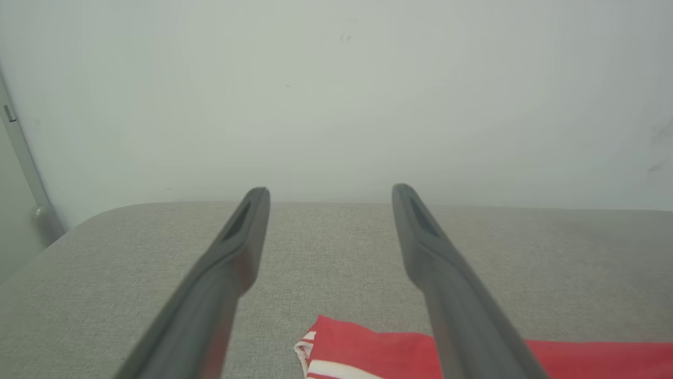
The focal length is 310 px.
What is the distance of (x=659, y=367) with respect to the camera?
24.5cm

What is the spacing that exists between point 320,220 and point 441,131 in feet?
1.13

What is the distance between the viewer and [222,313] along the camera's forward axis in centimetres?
6.8

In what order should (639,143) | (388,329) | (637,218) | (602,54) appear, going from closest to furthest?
(388,329) < (637,218) < (602,54) < (639,143)

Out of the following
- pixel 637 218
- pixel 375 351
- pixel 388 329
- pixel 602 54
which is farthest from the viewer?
pixel 602 54

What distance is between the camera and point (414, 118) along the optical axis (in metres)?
0.63

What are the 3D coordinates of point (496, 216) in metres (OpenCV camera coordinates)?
(0.252, 0.043, 0.485)

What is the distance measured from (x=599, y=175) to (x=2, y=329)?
103.4 cm

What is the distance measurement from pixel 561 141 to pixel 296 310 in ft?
2.22

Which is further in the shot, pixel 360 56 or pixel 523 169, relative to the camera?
pixel 523 169

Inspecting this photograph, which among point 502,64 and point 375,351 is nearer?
point 375,351

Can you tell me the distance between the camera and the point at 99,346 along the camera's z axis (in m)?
0.27

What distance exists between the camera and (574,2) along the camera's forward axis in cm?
53.4

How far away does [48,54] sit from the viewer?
1.840ft

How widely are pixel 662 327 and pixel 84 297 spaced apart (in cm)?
58.3

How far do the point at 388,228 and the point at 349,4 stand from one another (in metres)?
0.39

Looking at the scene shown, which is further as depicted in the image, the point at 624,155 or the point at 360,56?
the point at 624,155

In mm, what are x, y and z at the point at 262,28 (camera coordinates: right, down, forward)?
(-133, -289, 548)

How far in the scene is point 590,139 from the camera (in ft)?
2.17

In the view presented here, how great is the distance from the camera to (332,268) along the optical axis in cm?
36.2

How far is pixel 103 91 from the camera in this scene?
0.60 metres

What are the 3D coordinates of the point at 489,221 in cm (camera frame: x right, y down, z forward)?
(23.1, 4.9, 46.7)

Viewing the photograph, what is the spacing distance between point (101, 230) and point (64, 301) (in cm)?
14.5
